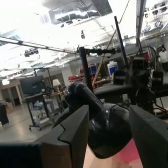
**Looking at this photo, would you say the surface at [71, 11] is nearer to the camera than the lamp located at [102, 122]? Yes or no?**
no

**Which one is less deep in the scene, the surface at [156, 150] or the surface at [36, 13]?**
the surface at [156, 150]

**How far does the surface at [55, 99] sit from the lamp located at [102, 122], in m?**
4.33 m

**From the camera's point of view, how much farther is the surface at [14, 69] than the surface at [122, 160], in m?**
5.14 m

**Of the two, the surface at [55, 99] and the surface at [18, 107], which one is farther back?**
the surface at [18, 107]

